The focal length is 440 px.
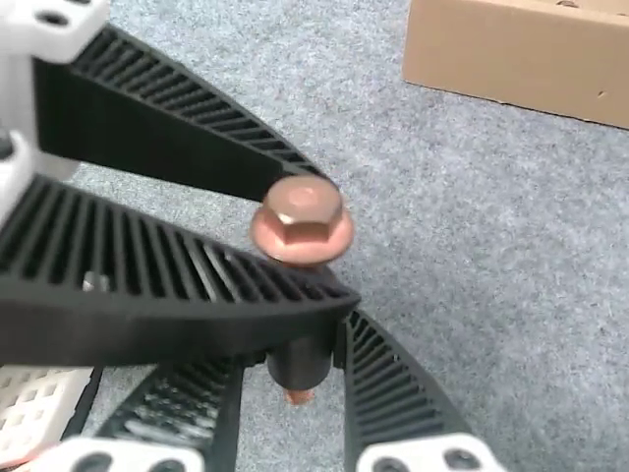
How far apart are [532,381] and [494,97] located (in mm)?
175

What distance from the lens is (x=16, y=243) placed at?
0.209 feet

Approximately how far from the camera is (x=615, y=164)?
262 millimetres

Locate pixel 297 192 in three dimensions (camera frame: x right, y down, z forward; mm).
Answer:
(-5, -8, 85)

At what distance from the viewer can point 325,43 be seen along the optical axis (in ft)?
1.06

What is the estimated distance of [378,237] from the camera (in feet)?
0.82

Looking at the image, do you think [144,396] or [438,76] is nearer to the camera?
[144,396]

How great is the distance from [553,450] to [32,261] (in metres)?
0.22

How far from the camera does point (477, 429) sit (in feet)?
0.66

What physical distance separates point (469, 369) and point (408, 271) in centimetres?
5.7

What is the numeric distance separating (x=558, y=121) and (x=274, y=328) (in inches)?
10.47

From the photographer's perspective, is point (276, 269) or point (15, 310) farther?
point (276, 269)

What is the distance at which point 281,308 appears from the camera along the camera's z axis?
81 mm

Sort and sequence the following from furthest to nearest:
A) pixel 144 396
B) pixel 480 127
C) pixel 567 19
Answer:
1. pixel 480 127
2. pixel 567 19
3. pixel 144 396

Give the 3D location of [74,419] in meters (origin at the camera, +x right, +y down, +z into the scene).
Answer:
(-0.118, 0.087, 0.210)

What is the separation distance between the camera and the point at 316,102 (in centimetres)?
29.8

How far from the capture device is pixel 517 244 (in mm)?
242
